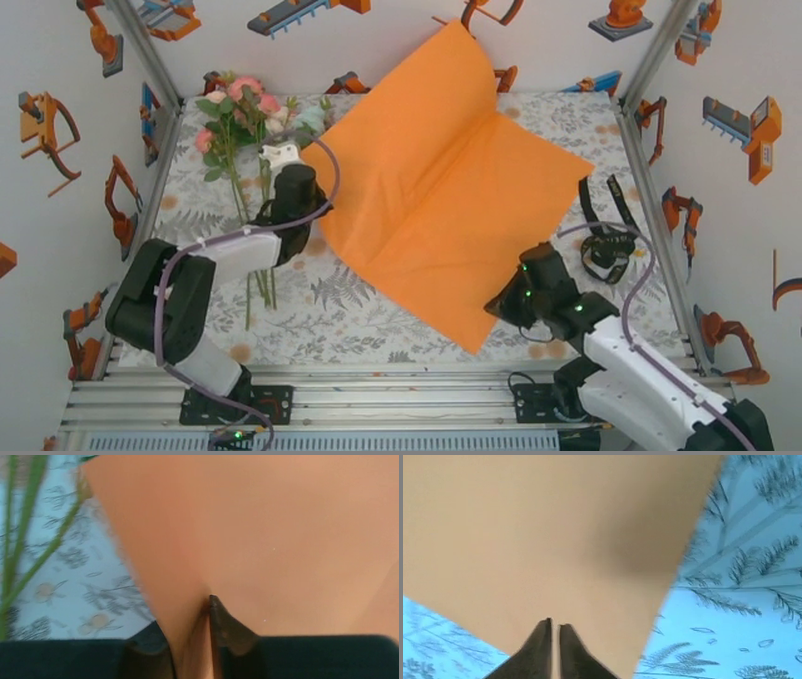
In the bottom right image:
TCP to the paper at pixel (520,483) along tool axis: 6.7 centimeters
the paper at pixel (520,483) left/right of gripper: Left
